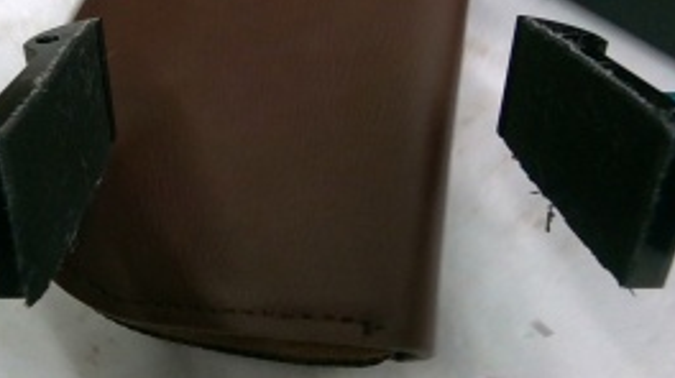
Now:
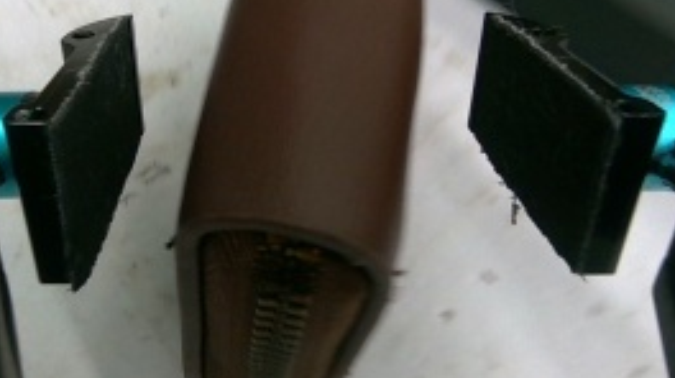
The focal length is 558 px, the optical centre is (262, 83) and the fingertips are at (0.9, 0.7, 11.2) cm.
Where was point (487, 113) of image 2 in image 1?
[519, 118]
